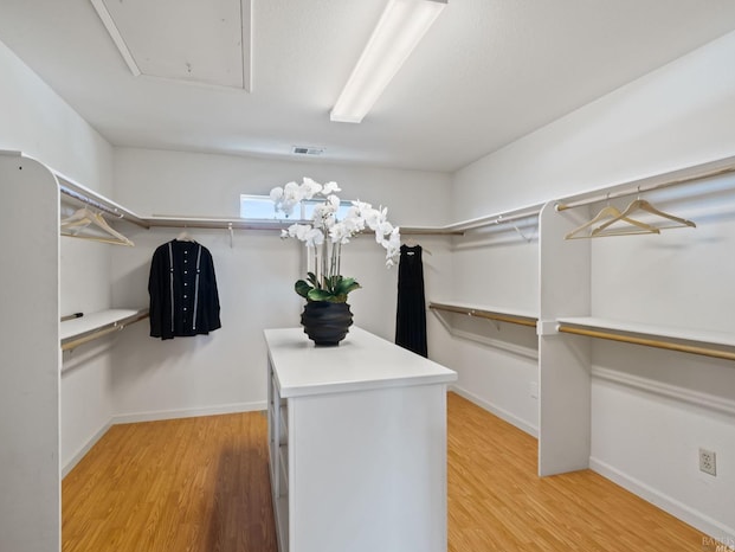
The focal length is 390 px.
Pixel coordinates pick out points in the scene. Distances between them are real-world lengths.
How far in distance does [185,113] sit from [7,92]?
3.26 ft

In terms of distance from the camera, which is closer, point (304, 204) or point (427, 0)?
point (427, 0)

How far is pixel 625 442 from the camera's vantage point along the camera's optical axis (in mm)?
2443

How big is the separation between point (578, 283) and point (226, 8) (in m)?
2.55

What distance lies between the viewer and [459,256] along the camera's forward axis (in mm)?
4368

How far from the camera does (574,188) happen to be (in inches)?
111

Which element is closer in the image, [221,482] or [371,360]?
[371,360]

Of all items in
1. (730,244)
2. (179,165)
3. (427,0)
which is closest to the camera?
(427,0)

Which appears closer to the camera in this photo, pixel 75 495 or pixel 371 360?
pixel 371 360

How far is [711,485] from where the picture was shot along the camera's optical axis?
6.48 feet

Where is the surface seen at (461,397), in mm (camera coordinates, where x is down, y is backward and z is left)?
(1323, -4224, -1017)

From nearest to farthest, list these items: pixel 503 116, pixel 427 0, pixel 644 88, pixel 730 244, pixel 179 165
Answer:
1. pixel 427 0
2. pixel 730 244
3. pixel 644 88
4. pixel 503 116
5. pixel 179 165

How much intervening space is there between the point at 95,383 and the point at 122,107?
2150 mm

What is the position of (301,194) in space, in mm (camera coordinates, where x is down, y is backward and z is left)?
(-375, -1781, 308)

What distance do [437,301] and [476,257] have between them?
0.67 meters

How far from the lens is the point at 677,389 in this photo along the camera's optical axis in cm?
215

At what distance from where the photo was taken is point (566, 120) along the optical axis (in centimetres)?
288

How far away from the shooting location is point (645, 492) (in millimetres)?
2293

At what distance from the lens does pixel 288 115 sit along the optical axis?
2.85 metres

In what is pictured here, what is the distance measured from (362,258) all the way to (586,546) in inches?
117

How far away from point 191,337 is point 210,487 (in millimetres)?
1552

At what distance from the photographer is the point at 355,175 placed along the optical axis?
4195mm

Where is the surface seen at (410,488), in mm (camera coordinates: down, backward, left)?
(779, -1420, -155)
